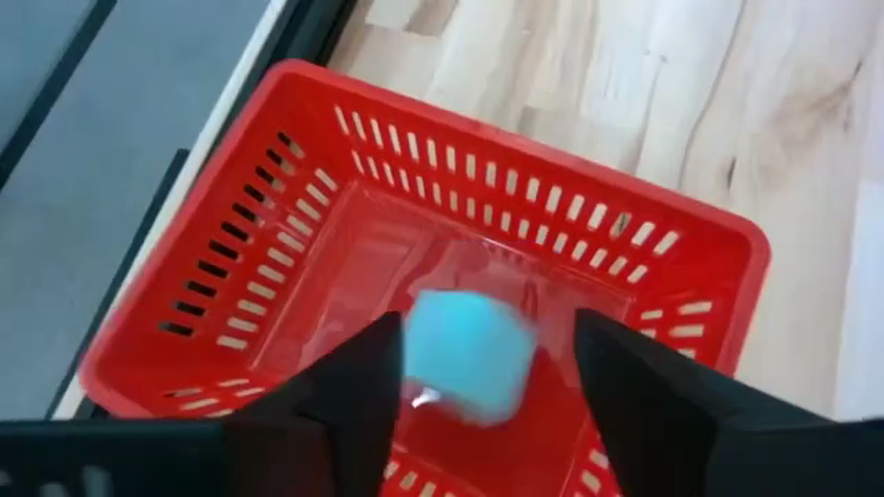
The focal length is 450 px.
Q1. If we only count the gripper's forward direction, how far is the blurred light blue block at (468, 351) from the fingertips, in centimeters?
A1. 2.6

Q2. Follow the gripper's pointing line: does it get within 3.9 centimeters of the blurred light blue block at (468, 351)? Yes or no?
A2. Yes

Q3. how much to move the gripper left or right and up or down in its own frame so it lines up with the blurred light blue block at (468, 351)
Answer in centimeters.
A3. left by 0.3 / down by 2.2

